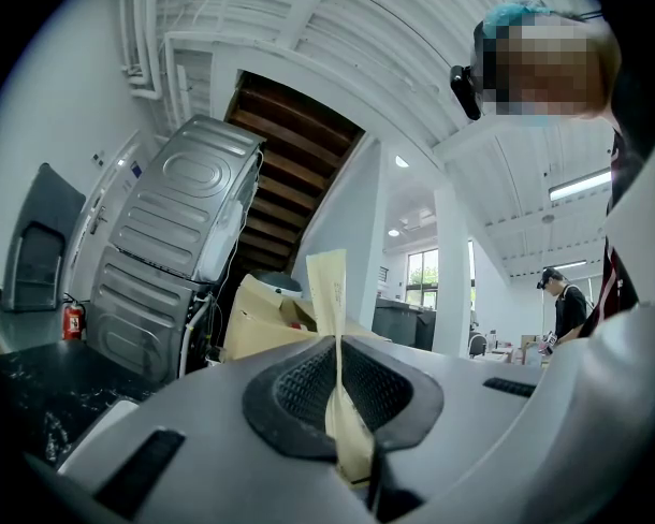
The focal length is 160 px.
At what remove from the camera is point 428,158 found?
47.41 inches

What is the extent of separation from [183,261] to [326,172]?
5.054 ft

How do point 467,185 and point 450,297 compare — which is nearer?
point 450,297

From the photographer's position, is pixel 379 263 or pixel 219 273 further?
pixel 379 263

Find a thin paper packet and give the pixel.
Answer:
(331,293)

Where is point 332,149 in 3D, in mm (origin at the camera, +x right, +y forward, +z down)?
(43, 1447, -1143)

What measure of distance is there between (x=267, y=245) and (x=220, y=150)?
156.4 cm

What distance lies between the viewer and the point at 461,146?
1.040 metres

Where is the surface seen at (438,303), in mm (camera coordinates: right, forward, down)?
(955, 1208, 362)

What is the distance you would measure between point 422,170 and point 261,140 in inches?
58.37

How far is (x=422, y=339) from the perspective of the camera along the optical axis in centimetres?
131.0

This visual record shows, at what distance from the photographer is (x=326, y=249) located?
1.529 m

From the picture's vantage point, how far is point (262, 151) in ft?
2.676

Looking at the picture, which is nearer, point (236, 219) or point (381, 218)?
point (236, 219)

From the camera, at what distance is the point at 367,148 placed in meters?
1.445

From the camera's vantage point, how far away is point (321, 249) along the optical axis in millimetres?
1661

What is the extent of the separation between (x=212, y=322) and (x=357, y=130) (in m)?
2.005

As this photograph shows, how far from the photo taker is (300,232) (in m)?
2.055
